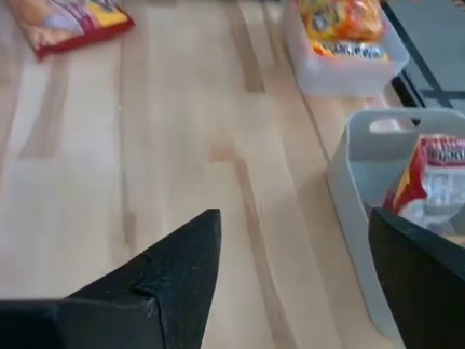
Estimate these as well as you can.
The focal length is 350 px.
How long is the orange Maruchan noodle packet located at x=343, y=19, measured along its longest visible side?

8.9 cm

Not the length, the width: how wide is the orange Maruchan noodle packet located at x=343, y=19?

4.1 cm

Depth estimate for the orange Maruchan noodle packet located at x=343, y=19, please.

39.6 cm

